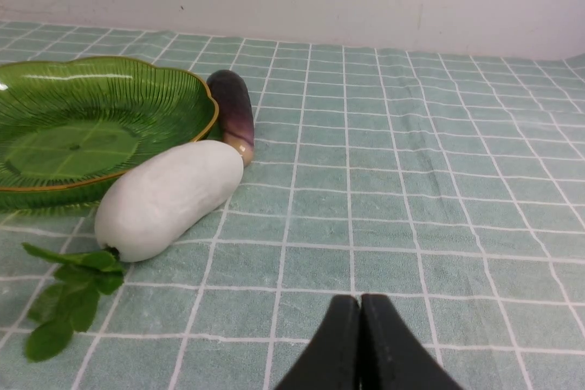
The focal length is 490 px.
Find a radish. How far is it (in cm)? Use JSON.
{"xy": [167, 197], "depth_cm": 31.2}
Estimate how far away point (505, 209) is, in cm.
41.5
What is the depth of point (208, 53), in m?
0.664
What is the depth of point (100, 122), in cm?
47.8
